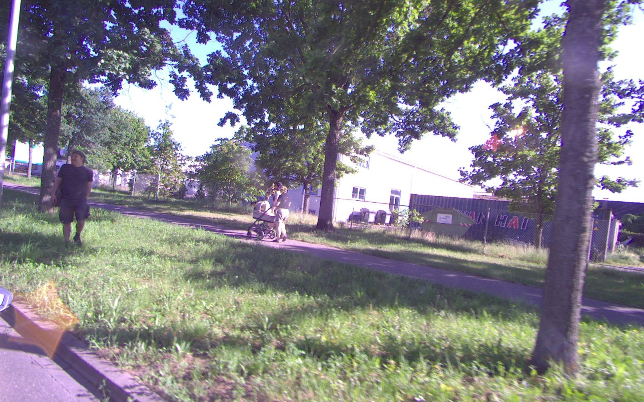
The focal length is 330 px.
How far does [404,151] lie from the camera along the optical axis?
15.1m

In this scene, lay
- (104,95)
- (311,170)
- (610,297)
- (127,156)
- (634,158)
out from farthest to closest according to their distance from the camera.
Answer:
(127,156)
(104,95)
(311,170)
(634,158)
(610,297)

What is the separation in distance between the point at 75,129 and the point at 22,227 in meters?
22.4

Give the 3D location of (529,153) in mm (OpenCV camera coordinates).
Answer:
(8618, -2292, 13866)

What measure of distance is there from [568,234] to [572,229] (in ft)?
0.18

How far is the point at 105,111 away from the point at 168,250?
82.2 ft

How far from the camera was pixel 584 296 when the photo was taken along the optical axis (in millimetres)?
2946

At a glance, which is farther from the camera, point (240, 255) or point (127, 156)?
point (127, 156)

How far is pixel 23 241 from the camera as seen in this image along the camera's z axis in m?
6.06

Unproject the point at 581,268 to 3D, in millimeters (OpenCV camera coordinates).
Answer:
(2278, 501, 2927)

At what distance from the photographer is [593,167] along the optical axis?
2919mm

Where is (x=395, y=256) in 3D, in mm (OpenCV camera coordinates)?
(2055, 1265, 9366)

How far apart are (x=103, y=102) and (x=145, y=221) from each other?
21.2 meters

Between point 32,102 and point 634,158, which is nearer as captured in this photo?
point 634,158

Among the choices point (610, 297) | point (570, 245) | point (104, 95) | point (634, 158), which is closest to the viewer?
point (570, 245)

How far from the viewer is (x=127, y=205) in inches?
671

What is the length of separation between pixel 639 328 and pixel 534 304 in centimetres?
124

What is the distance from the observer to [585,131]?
2934 millimetres

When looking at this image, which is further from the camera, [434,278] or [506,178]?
[506,178]

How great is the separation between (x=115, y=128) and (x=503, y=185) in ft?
95.8

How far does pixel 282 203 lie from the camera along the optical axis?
9.73m

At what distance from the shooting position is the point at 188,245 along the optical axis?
7.59 m

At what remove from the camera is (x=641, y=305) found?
6.66 meters
